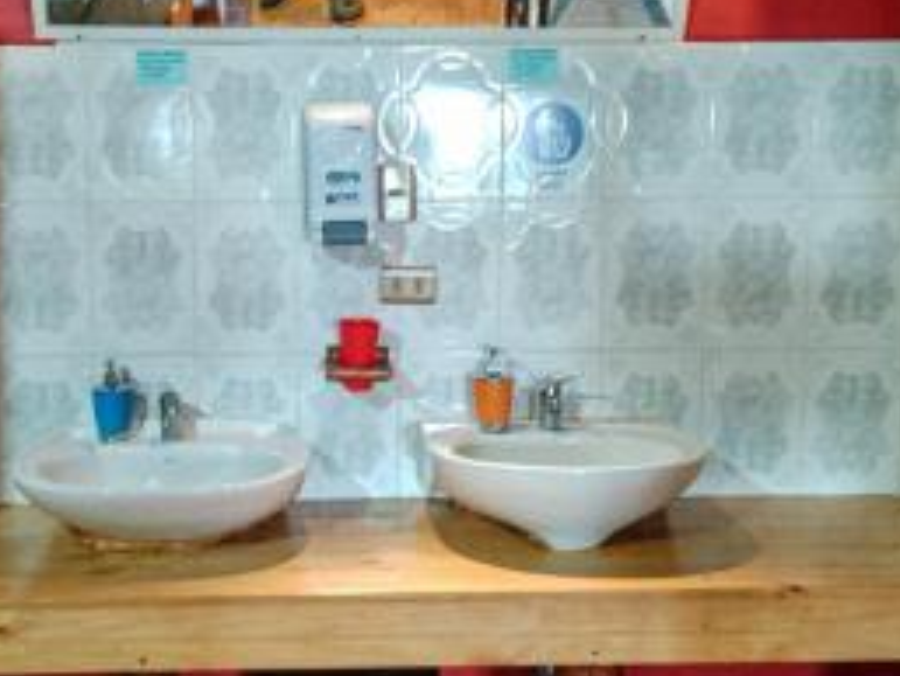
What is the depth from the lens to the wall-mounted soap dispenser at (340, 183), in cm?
226.2
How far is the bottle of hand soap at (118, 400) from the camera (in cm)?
227.1
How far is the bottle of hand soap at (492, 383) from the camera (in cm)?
230.1
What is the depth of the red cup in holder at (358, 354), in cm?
228.9
